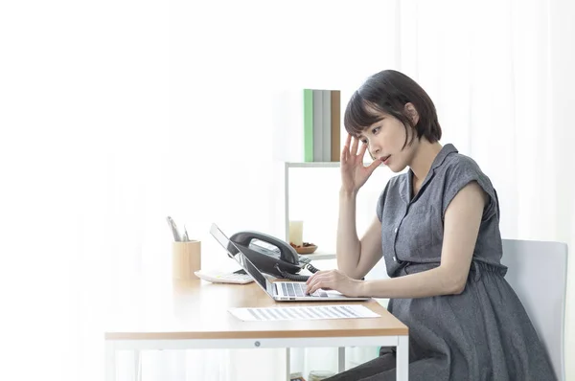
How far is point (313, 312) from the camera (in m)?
2.991
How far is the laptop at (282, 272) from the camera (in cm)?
324.0
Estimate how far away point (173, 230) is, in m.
3.562
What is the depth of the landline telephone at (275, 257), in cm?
348.1
